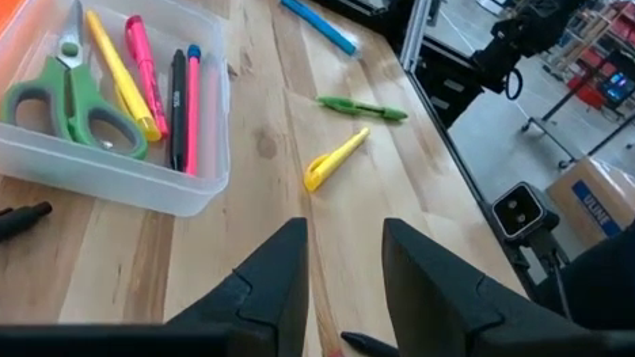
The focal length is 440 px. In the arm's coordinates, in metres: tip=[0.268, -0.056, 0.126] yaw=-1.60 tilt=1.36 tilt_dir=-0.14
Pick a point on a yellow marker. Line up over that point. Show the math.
Yellow marker: pixel (121, 71)
Where the gripper would land: below the image
Error right in the image ~ -0.109 m
Error up in the image ~ 0.207 m
Image right, in the arm's axes = (cos(yaw), sin(yaw)) = (cos(-1.60), sin(-1.60)) = (-0.029, -1.000)
Image up, in the arm's axes = (-sin(yaw), cos(yaw)) = (1.000, -0.029)
Move = error right * image right + error up * image up = -0.109 * (-0.029, -1.000) + 0.207 * (1.000, -0.029) = (0.210, 0.103) m
Target = tip + move = (0.268, -0.056) + (0.210, 0.103) = (0.478, 0.047) m
Length of the move = sqrt(0.210**2 + 0.103**2) = 0.234 m
Lined up before the move (within 0.02 m)? 0.234 >= 0.02, so no
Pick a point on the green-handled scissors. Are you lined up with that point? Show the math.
Green-handled scissors: pixel (75, 101)
Where the gripper would land: below the image
Error right in the image ~ -0.118 m
Error up in the image ~ 0.157 m
Image right, in the arm's axes = (cos(yaw), sin(yaw)) = (cos(-1.60), sin(-1.60)) = (-0.029, -1.000)
Image up, in the arm's axes = (-sin(yaw), cos(yaw)) = (1.000, -0.029)
Move = error right * image right + error up * image up = -0.118 * (-0.029, -1.000) + 0.157 * (1.000, -0.029) = (0.160, 0.113) m
Target = tip + move = (0.268, -0.056) + (0.160, 0.113) = (0.428, 0.057) m
Length of the move = sqrt(0.160**2 + 0.113**2) = 0.196 m
Lined up (within 0.02 m)? 0.196 >= 0.02, so no
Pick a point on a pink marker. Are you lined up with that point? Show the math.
Pink marker: pixel (147, 61)
Where the gripper would land: below the image
Error right in the image ~ -0.100 m
Error up in the image ~ 0.237 m
Image right, in the arm's axes = (cos(yaw), sin(yaw)) = (cos(-1.60), sin(-1.60)) = (-0.029, -1.000)
Image up, in the arm's axes = (-sin(yaw), cos(yaw)) = (1.000, -0.029)
Move = error right * image right + error up * image up = -0.100 * (-0.029, -1.000) + 0.237 * (1.000, -0.029) = (0.240, 0.093) m
Target = tip + move = (0.268, -0.056) + (0.240, 0.093) = (0.508, 0.037) m
Length of the move = sqrt(0.240**2 + 0.093**2) = 0.257 m
Lined up (within 0.02 m)? 0.257 >= 0.02, so no
